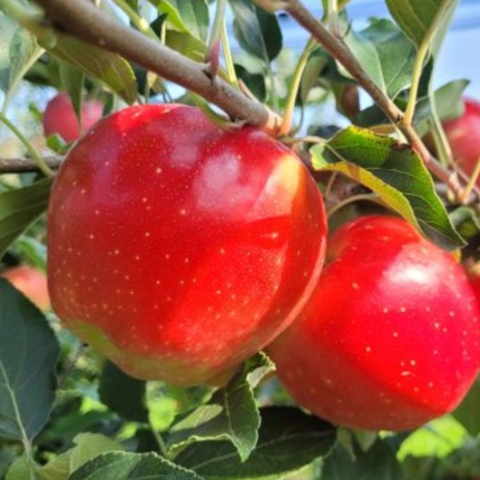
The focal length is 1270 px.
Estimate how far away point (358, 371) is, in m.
0.427
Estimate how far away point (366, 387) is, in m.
0.429
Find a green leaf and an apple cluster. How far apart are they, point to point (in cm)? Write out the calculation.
Green leaf: at (268, 453), depth: about 45.1 cm
Apple cluster: at (346, 296), depth: about 42.9 cm
Offset across the image: about 6.3 cm
Depth offset = 45.1 - 42.9 = 2.2 cm
Distance = sqrt(offset across the image^2 + depth offset^2) = sqrt(6.3^2 + 2.2^2) = 6.7 cm
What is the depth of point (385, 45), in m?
0.495
